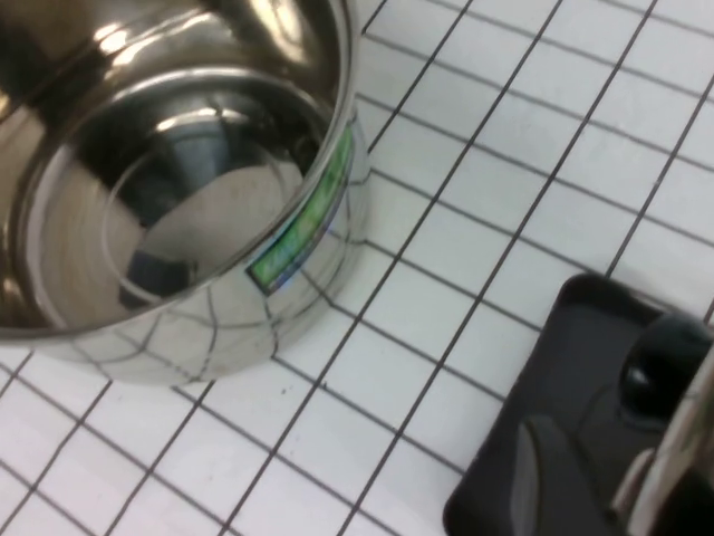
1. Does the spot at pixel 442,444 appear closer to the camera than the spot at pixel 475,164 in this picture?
yes
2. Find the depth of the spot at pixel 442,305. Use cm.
35.2
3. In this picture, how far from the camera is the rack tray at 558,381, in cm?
32.9
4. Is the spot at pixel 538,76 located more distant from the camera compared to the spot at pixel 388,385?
yes
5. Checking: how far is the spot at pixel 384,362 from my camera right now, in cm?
34.6
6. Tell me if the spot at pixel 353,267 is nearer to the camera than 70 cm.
yes
